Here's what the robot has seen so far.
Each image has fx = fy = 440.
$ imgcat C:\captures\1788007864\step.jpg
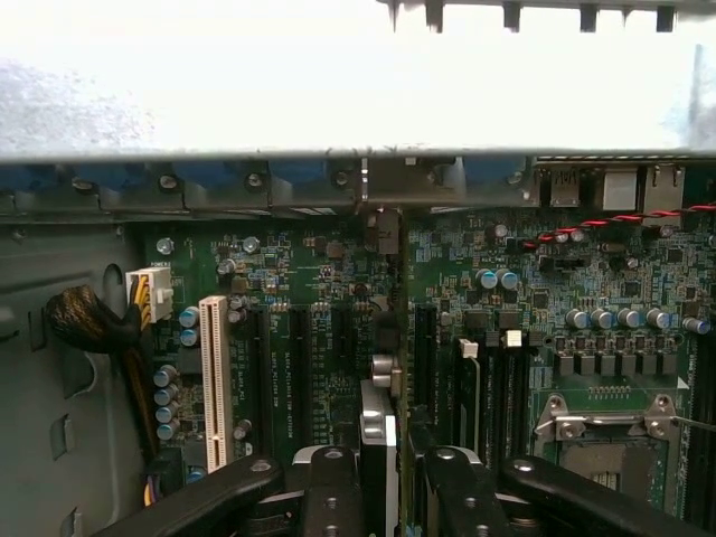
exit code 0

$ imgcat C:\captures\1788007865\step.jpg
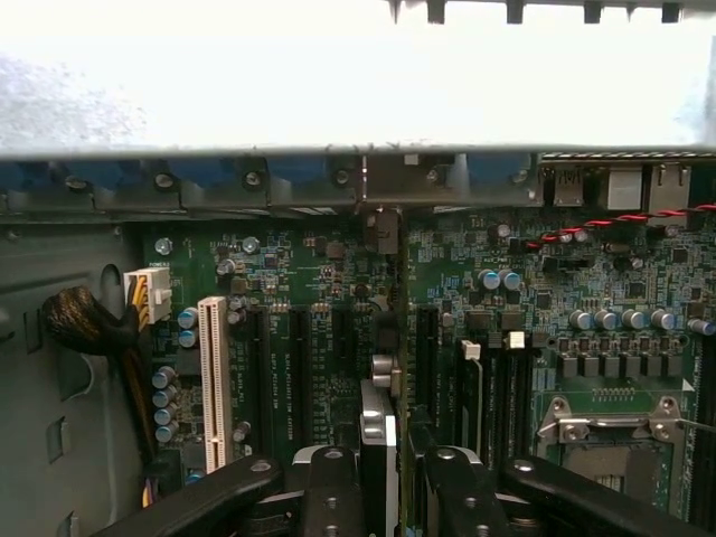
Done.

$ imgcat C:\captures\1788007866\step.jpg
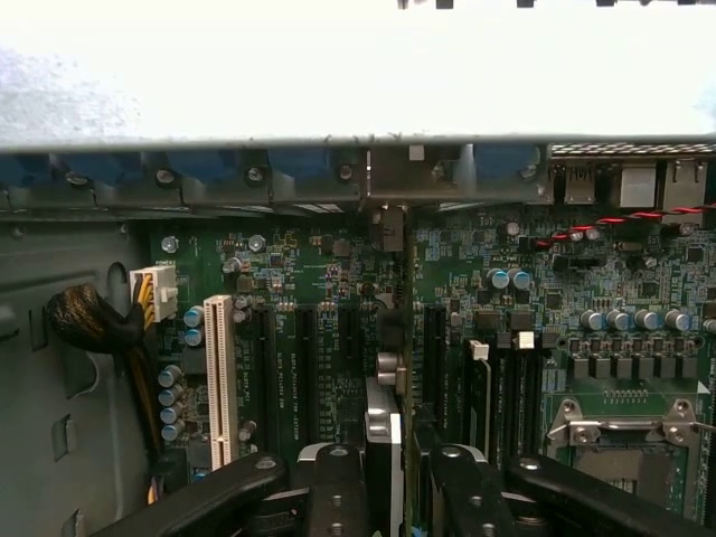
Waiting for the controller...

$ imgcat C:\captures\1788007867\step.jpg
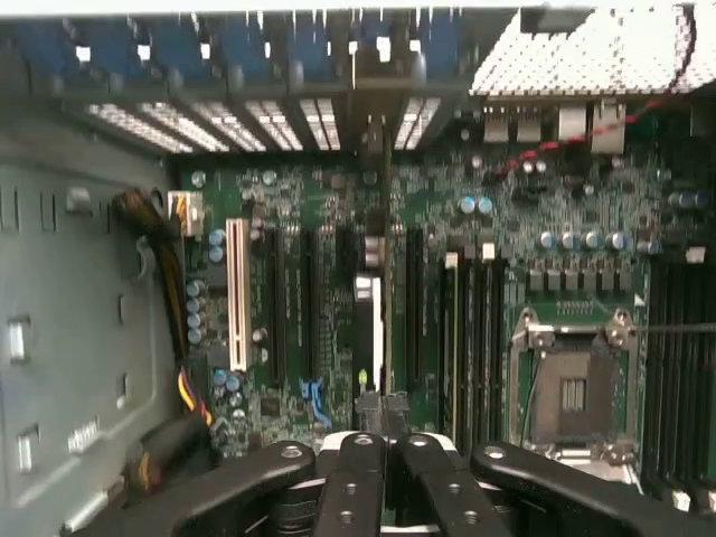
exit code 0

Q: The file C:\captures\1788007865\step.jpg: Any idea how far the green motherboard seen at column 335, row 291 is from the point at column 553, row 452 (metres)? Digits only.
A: 0.138
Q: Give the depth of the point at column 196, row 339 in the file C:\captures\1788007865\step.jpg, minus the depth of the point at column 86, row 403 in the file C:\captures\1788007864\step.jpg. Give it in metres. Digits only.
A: 0.032
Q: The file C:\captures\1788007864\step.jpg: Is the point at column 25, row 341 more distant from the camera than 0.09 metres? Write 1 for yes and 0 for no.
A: 1
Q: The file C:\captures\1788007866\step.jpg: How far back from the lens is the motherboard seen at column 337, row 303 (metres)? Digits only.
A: 0.212
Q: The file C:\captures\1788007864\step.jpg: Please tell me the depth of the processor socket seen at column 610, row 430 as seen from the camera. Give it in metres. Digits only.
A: 0.223
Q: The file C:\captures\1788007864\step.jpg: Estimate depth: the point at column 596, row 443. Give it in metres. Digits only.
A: 0.224
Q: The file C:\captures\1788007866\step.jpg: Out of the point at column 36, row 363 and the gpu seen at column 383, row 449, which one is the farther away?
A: point at column 36, row 363
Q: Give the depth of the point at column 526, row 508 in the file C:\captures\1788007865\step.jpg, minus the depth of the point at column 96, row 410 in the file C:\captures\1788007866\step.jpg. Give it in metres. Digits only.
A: -0.087
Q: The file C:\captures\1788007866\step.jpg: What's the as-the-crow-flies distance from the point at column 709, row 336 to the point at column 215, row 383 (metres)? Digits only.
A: 0.239
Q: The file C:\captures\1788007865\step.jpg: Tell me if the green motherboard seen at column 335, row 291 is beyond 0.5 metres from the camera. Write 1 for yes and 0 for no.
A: 0
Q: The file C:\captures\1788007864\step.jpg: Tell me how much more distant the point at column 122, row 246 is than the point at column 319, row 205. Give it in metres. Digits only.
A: 0.097
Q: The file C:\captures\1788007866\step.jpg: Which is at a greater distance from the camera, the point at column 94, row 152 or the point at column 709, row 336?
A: point at column 709, row 336
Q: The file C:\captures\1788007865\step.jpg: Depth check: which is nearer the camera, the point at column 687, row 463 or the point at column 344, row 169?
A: point at column 344, row 169
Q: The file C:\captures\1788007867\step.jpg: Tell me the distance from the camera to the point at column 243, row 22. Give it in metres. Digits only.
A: 0.126
